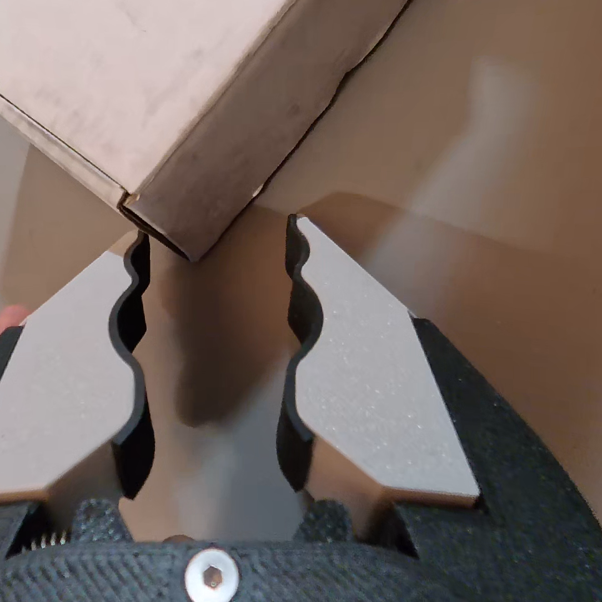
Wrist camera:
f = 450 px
please estimate depth for the point at [441, 144]
In millimeters, please.
Answer:
Roughly 154 mm.
please estimate depth for the point at [130, 158]
In millimeters, please.
Answer:
Roughly 105 mm.
please estimate depth for the point at [362, 504]
In millimeters, please.
Answer:
Roughly 69 mm.
